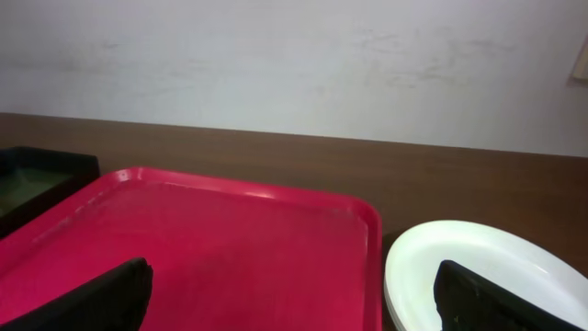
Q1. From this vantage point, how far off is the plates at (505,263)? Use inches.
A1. It's 12.1 inches away.

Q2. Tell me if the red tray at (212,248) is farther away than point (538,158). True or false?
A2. false

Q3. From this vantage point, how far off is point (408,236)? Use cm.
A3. About 30.9 centimeters from the camera.

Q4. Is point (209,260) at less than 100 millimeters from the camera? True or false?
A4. false

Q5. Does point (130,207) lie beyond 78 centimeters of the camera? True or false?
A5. false

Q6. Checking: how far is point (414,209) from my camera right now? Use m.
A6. Looks like 0.409 meters.

